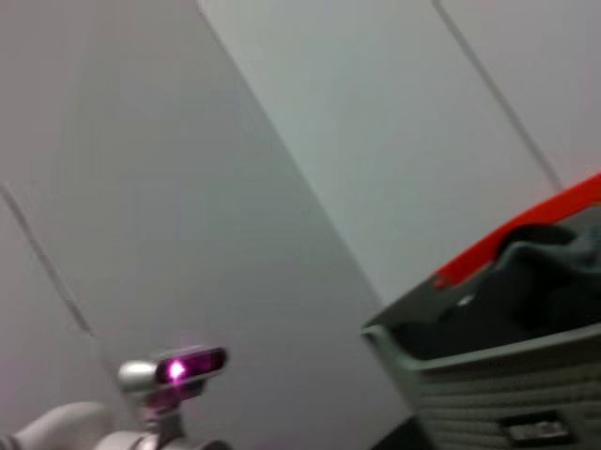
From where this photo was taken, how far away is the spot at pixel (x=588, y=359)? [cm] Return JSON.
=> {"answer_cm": 28.4}
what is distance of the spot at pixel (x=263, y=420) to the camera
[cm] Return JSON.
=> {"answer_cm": 79.7}
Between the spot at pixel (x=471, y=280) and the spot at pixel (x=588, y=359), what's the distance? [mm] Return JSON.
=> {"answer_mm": 274}
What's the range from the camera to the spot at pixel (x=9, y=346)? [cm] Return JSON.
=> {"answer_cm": 70.9}
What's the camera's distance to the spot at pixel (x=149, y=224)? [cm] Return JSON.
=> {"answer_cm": 82.4}
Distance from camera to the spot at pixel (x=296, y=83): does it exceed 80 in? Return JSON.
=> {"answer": false}
